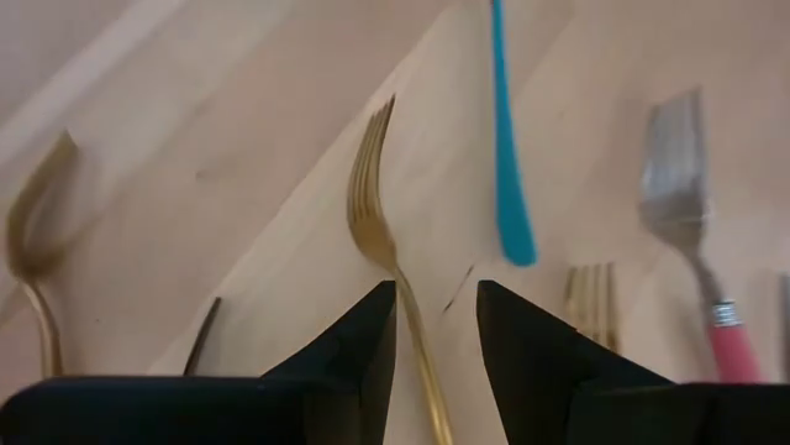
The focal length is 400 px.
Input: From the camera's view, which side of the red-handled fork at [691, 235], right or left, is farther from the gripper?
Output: right
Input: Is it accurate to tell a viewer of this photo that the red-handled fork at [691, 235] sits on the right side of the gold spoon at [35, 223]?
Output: yes
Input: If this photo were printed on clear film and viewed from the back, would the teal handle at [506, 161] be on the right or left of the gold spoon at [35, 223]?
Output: left
